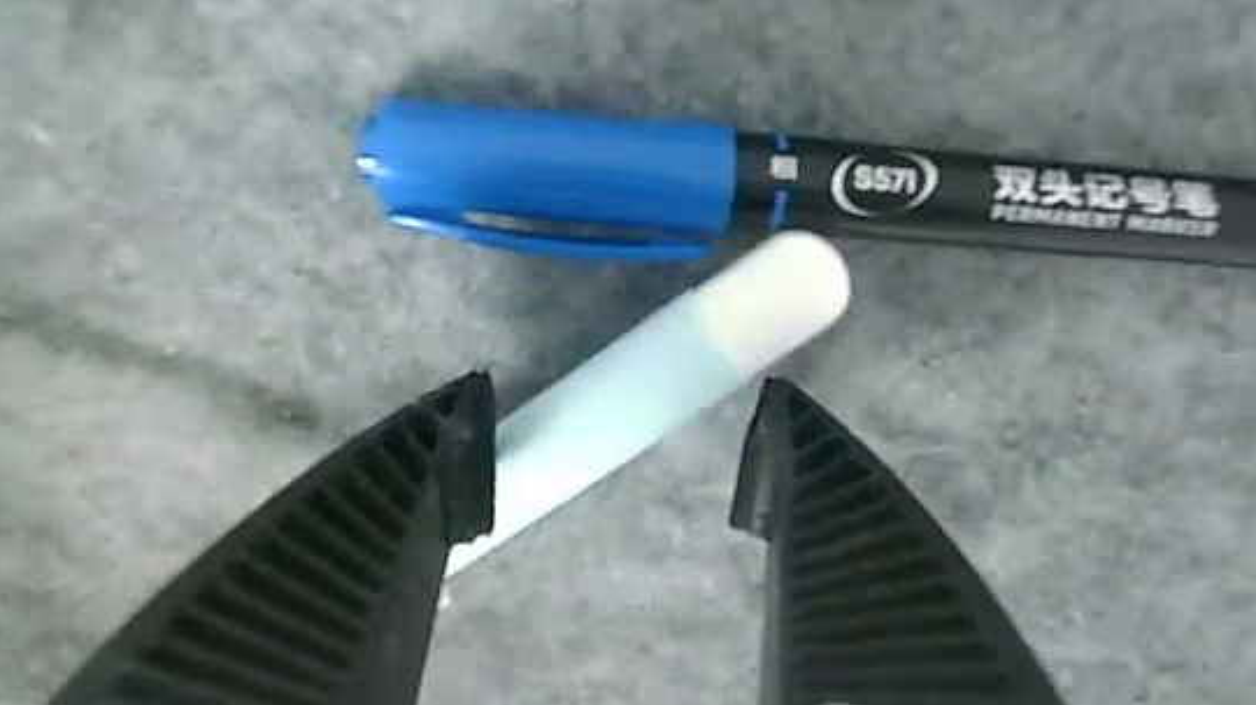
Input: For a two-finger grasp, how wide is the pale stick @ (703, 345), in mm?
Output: 13 mm
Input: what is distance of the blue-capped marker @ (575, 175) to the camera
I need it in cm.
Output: 11.9 cm
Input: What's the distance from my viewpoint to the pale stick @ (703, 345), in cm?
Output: 12.1 cm
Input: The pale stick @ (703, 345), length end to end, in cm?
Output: 5.1 cm
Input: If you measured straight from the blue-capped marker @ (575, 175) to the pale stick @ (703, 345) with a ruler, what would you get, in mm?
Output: 25 mm
